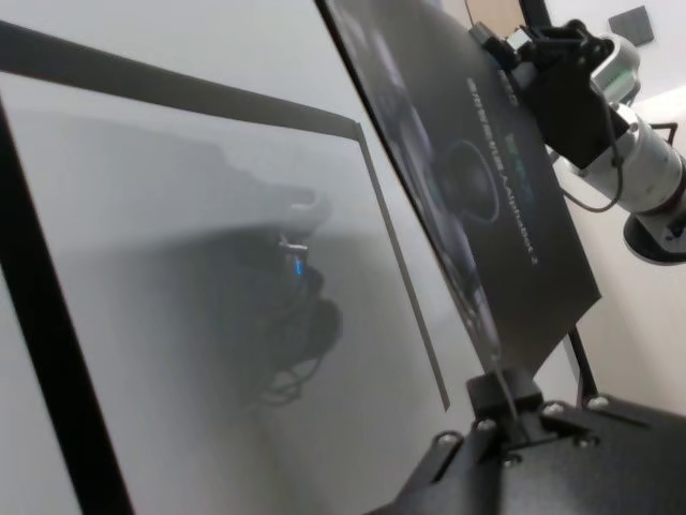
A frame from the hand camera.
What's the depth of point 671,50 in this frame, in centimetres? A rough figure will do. Maybe 147cm.
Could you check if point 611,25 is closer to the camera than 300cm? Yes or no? yes
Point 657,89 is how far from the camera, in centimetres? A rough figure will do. That's 148cm.
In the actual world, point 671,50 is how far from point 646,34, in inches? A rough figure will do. Around 3in.
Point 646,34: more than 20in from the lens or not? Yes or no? yes
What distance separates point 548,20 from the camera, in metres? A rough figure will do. Roughly 1.49m from the viewpoint.
